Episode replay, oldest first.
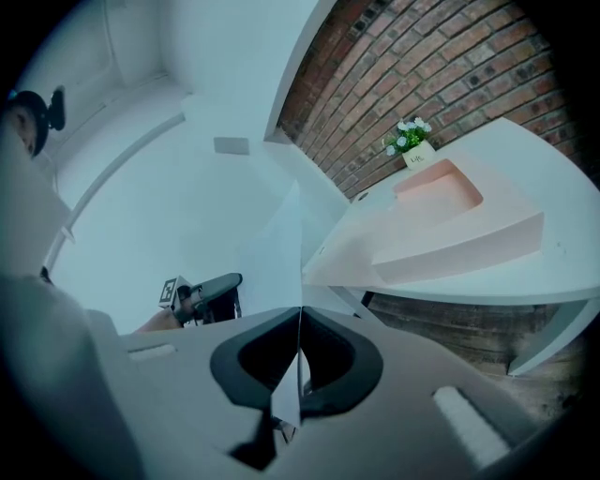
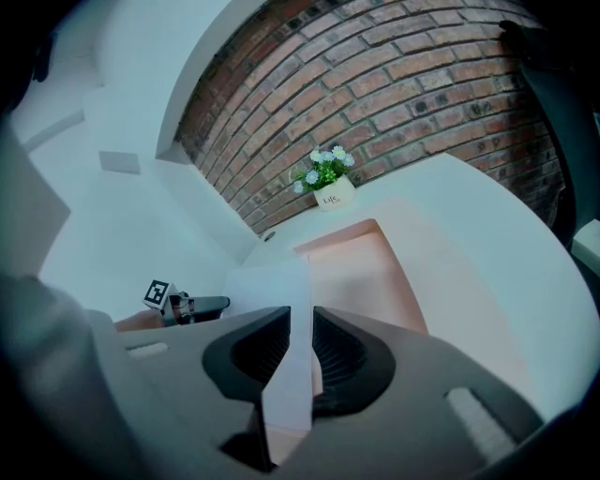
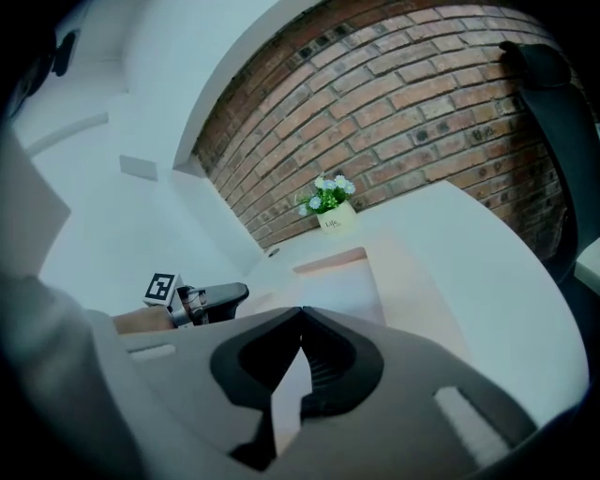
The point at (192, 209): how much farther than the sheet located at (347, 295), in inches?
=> about 13.9 in
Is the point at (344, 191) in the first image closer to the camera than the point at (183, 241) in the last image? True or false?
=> false
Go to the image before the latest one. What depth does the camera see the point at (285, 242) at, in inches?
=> about 18.3 in
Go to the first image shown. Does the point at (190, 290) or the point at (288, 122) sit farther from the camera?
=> the point at (288, 122)
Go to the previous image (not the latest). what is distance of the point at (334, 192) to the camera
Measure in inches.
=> about 15.3 in
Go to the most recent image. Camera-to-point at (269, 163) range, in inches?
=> about 19.7 in
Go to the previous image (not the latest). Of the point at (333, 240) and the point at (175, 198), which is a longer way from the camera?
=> the point at (175, 198)
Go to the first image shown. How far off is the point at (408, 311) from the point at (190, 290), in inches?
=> about 42.9 in
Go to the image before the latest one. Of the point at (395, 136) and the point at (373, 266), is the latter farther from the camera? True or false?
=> false
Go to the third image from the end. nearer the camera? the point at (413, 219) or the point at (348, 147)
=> the point at (413, 219)
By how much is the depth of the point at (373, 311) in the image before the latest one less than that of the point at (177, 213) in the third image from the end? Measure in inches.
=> 18.7 in
